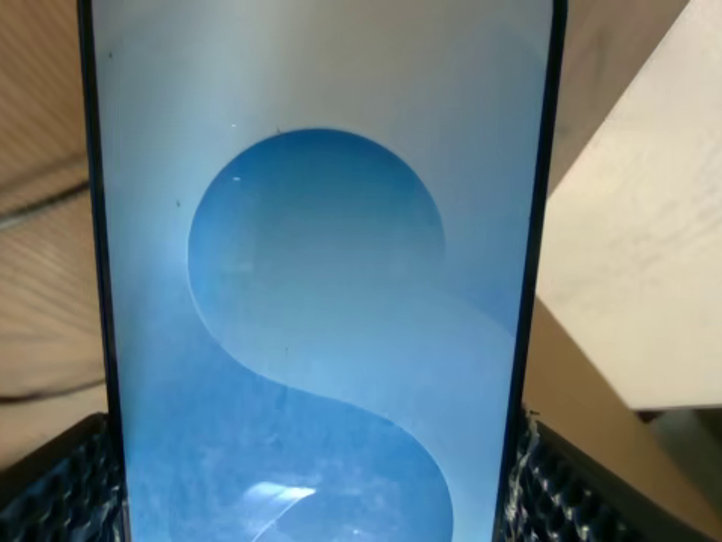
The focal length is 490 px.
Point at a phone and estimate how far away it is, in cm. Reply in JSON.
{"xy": [321, 130], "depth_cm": 7.1}
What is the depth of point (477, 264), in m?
0.077
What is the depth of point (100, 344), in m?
0.349
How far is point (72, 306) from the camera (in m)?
0.286
